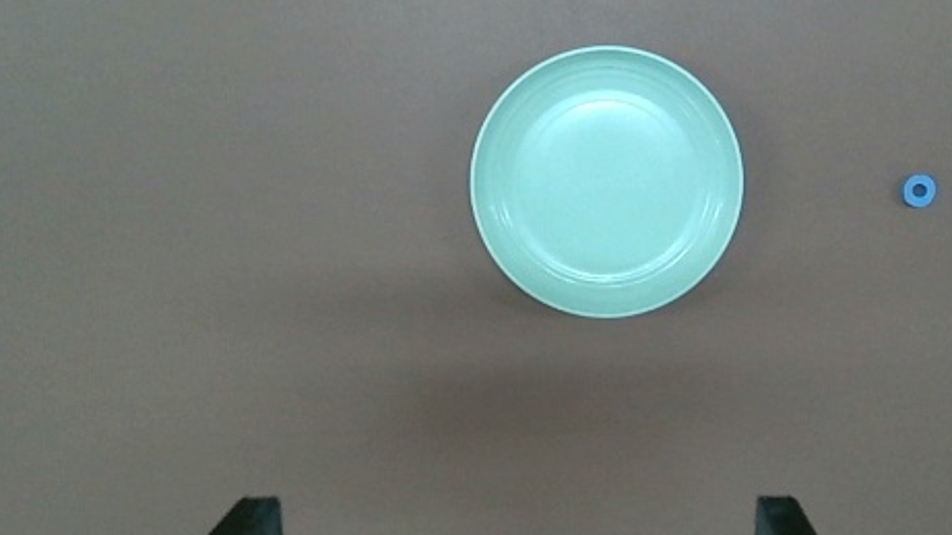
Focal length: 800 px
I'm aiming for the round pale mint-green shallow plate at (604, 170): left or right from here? right
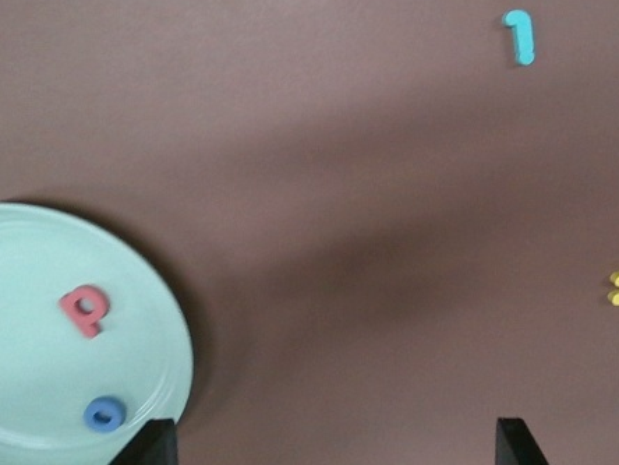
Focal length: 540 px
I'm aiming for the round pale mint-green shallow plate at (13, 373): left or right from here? left
